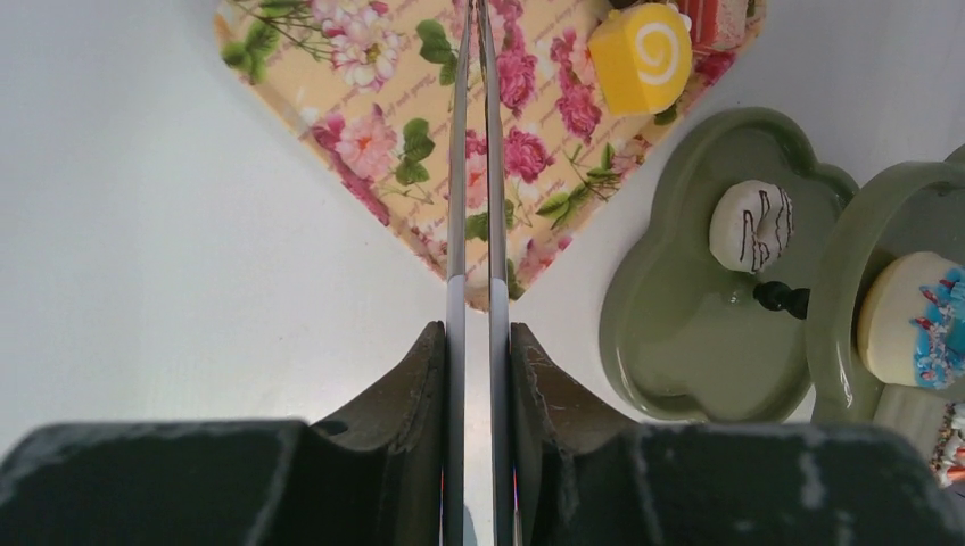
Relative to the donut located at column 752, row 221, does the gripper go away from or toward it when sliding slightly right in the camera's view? toward
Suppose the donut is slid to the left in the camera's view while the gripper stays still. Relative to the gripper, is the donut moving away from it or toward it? toward it
